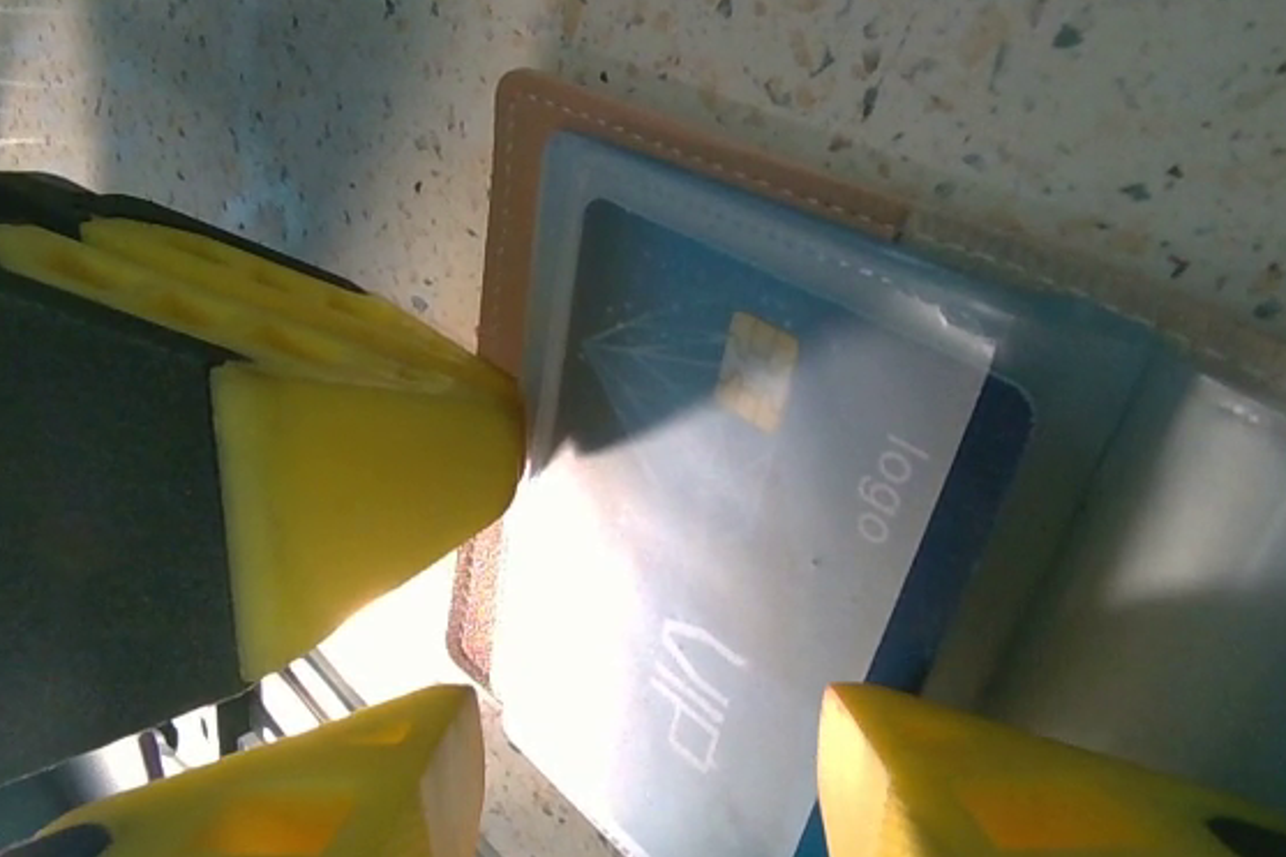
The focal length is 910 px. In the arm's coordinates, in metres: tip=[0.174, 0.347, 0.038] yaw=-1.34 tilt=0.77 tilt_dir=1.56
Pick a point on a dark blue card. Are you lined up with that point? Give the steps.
Dark blue card: at (795, 525)
Spot straight below the gripper: (737, 670)
Error right in the picture: about 0.007 m
Error up in the picture: about 0.021 m
Picture right, in the arm's axes = (cos(yaw), sin(yaw)) = (cos(-1.34), sin(-1.34)) = (0.229, -0.973)
Picture up, in the arm's axes = (-sin(yaw), cos(yaw)) = (0.973, 0.229)
Move = error right * picture right + error up * picture up = 0.007 * (0.229, -0.973) + 0.021 * (0.973, 0.229) = (0.022, -0.002) m
Goal = tip + move = (0.174, 0.347) + (0.022, -0.002) = (0.196, 0.345) m
Length of the move = sqrt(0.022^2 + (-0.002)^2) = 0.022 m
Lined up (within 0.02 m)? 0.022 >= 0.02, so no
